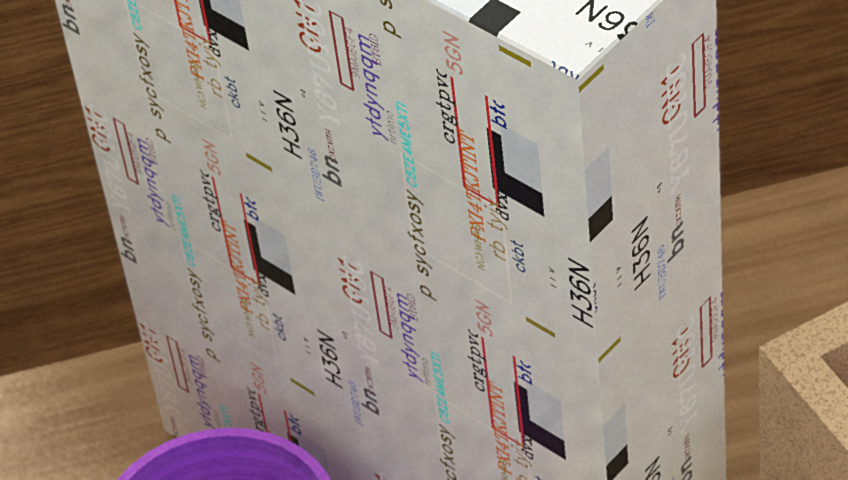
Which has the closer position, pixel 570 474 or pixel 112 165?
pixel 570 474

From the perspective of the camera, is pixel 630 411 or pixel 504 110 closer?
pixel 504 110

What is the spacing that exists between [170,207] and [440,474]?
4.42 inches

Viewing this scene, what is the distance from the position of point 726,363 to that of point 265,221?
214mm

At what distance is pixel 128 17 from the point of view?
0.811m

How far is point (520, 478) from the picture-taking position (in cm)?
82.9

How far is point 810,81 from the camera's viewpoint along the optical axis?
4.123ft

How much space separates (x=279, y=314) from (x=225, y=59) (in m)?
0.106

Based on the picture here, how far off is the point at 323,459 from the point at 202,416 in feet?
0.198

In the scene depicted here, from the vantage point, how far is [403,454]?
0.871 m

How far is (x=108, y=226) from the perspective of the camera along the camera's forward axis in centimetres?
121.6

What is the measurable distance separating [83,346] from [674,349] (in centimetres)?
52.1

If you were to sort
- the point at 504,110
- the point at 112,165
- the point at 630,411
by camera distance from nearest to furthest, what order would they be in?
the point at 504,110, the point at 630,411, the point at 112,165

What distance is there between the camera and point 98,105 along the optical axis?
2.821 feet

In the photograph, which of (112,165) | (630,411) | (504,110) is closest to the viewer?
(504,110)

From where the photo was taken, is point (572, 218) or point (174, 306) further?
point (174, 306)

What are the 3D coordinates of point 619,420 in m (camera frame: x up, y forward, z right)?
(-0.048, 0.784, 0.052)

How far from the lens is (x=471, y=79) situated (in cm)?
71.1

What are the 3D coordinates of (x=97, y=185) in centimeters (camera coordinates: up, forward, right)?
(2.2, 119.7, -13.3)

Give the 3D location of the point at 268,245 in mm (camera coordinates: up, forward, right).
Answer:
(-2, 843, -45)

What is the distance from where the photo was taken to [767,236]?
1.018m

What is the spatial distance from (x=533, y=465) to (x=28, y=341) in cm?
48.0

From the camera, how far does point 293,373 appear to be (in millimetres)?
887
